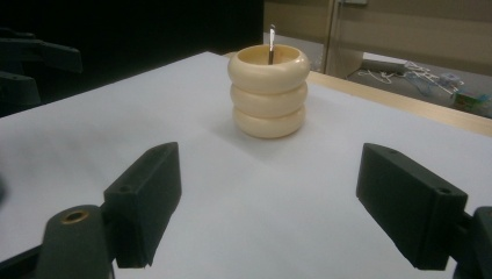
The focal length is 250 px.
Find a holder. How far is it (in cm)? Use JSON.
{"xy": [269, 90], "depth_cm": 29.2}
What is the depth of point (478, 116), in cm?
39.8
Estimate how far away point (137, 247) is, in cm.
6.7
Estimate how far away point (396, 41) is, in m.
1.512
